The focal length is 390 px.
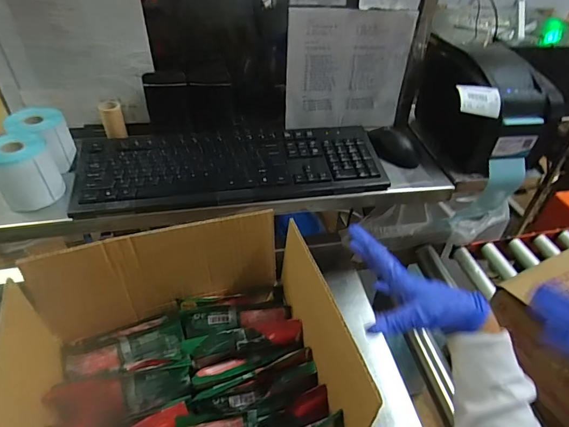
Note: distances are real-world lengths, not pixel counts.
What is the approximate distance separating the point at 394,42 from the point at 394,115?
5.39 inches

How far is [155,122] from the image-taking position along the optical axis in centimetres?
63.1

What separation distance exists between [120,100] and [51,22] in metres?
0.132

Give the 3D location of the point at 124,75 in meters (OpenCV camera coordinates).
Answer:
(-0.239, -0.209, 0.610)

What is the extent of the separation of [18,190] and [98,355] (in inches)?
9.24

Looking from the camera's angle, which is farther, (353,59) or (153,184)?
(353,59)

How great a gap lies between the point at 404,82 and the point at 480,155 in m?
0.191

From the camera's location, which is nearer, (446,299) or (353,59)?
(446,299)

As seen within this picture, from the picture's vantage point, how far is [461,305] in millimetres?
389

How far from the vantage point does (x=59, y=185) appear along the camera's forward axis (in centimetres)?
57.0

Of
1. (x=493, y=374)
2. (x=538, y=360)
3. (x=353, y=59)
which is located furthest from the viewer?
(x=353, y=59)

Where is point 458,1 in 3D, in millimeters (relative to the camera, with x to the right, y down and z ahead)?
(519, -629, 1122)

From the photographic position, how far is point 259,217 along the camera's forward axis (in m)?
0.519

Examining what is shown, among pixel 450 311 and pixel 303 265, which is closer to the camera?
pixel 450 311

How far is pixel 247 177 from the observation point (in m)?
0.579

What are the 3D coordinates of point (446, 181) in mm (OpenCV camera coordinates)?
(272, -54, 633)

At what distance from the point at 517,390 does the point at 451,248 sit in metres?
0.499

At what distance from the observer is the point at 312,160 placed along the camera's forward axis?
613 mm

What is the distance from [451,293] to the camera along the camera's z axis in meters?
0.393

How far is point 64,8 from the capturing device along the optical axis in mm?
549

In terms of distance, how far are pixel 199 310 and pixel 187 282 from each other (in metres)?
0.042

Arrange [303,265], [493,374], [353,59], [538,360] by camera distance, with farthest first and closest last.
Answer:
1. [353,59]
2. [538,360]
3. [303,265]
4. [493,374]

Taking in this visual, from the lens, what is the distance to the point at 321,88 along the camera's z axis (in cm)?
68.6
